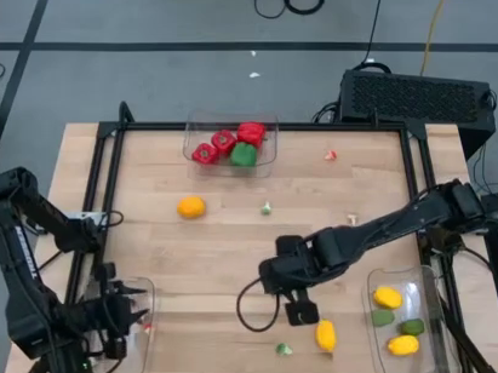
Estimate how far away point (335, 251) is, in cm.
63.6
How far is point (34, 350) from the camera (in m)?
0.608
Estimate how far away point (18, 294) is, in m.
0.589
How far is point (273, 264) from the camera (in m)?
0.659
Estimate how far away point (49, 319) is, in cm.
58.0
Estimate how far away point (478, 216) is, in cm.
65.4
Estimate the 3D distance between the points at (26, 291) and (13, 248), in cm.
7.0
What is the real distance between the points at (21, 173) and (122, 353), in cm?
37.6
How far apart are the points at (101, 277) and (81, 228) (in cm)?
21.4
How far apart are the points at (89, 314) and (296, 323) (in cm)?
38.1
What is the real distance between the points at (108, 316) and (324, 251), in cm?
39.5
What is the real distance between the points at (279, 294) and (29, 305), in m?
0.415
